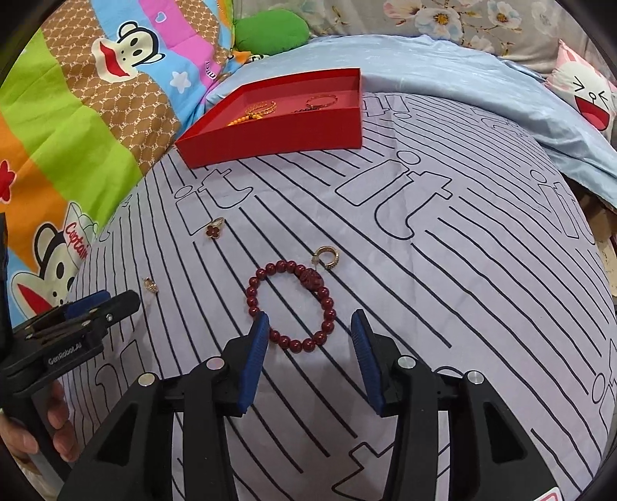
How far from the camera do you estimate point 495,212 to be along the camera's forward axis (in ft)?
0.519

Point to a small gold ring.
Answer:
(327, 257)

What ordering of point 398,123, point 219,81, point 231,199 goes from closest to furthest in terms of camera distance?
point 231,199 < point 398,123 < point 219,81

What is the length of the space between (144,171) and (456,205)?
1.576 ft

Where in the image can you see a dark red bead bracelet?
[291,305]

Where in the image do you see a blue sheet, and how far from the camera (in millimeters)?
[443, 77], 308 millimeters

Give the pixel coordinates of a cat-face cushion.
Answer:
[590, 96]

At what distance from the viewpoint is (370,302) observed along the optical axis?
14.4cm

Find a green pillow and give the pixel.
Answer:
[269, 32]

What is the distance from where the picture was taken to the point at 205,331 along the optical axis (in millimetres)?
154

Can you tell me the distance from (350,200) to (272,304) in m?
0.106

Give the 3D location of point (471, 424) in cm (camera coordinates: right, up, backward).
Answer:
(4.7, -4.9, -4.5)

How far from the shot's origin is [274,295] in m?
0.161

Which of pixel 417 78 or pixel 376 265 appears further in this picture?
pixel 417 78

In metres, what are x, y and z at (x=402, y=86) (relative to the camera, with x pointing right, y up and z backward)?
(0.164, 0.307, -0.320)

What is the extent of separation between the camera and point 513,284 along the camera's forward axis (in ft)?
0.405

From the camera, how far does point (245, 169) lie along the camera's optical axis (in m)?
0.255

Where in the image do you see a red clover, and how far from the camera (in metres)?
[214, 229], 0.199 metres

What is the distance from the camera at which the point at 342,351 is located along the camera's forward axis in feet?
0.428

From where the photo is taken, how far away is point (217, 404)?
0.202 ft

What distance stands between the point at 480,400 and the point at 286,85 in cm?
50.8

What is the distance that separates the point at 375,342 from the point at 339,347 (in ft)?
0.156

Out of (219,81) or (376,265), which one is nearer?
(376,265)
